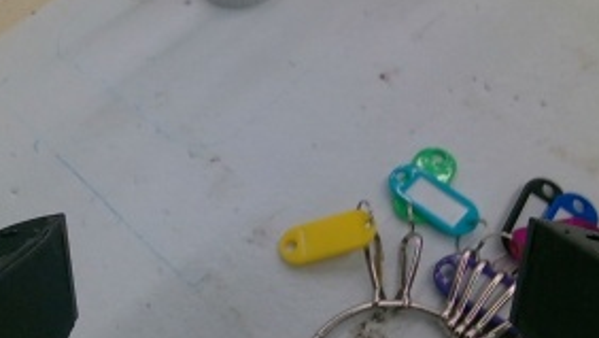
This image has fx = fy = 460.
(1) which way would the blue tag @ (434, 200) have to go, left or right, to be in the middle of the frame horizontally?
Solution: left
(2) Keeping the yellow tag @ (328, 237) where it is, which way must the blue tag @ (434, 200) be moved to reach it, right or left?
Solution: left
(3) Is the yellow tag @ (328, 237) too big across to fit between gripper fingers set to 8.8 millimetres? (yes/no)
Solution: Yes
